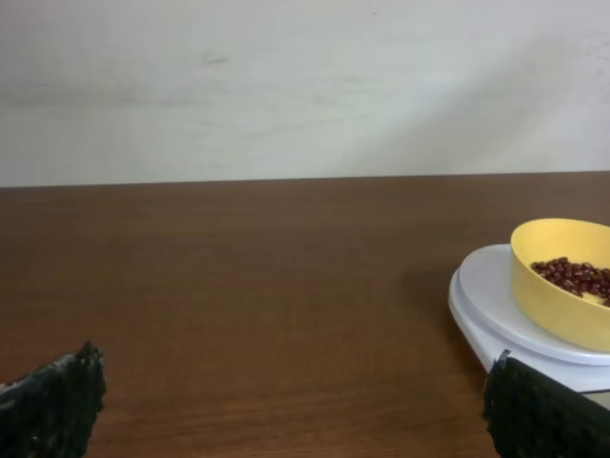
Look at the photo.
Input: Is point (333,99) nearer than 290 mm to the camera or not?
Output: No
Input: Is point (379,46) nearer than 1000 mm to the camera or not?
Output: Yes
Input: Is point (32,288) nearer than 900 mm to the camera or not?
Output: Yes
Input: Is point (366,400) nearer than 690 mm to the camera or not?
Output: Yes
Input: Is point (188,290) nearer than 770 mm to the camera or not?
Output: Yes
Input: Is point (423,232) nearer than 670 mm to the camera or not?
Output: Yes
